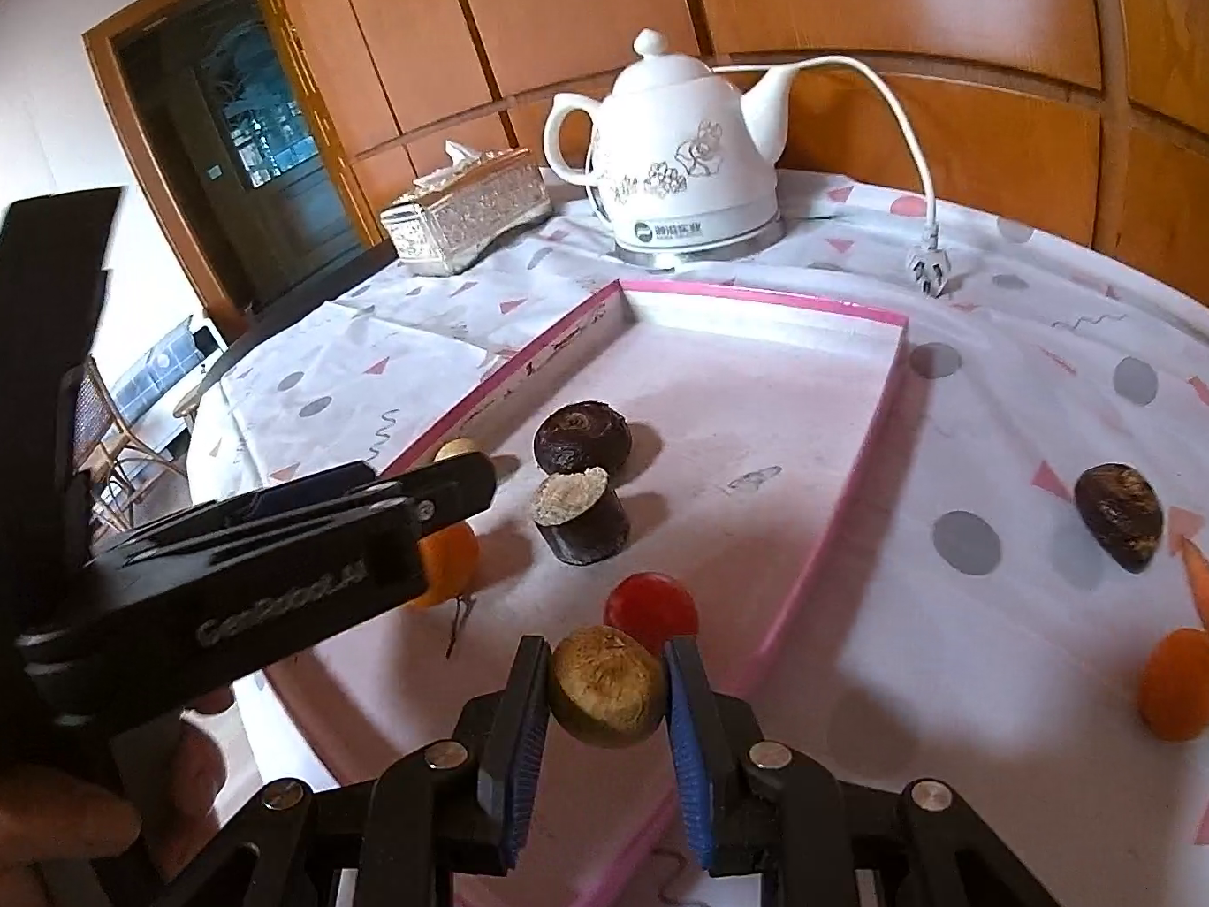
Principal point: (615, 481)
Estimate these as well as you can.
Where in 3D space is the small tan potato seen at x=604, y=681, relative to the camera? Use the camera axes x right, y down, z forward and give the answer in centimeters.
(0.0, 3.4, 10.1)

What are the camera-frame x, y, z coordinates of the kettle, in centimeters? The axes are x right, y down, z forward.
(5.8, -25.5, 33.3)

